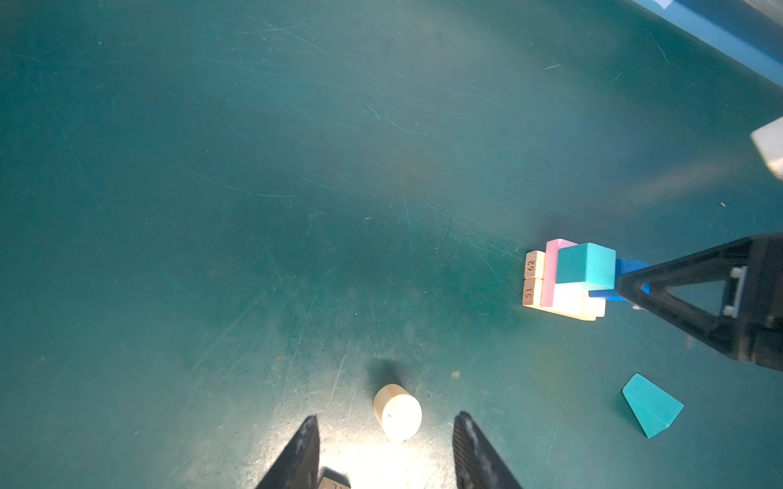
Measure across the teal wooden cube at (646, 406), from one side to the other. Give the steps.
Physical size: about 3.7 cm
Opposite edges: (637, 418), (660, 389)
Apparent size = sqrt((660 - 637)^2 + (418 - 389)^2) = 37 px
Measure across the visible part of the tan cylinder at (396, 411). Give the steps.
Physical size: about 3.0 cm
Opposite edges: (379, 422), (416, 400)
Apparent size = sqrt((416 - 379)^2 + (422 - 400)^2) = 43 px
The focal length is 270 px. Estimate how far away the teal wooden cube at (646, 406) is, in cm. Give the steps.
Depth = focal length * physical size / apparent size = 270 * 3.7 / 37 = 27.0 cm
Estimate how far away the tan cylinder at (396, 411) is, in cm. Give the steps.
Depth = focal length * physical size / apparent size = 270 * 3.0 / 43 = 18.8 cm
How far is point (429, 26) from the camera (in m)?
0.268
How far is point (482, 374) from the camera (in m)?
0.247
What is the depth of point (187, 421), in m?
0.188
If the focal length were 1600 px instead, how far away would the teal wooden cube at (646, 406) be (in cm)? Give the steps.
Depth = focal length * physical size / apparent size = 1600 * 3.7 / 37 = 160.0 cm
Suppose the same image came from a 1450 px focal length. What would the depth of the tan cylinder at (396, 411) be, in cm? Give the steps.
Depth = focal length * physical size / apparent size = 1450 * 3.0 / 43 = 101.2 cm
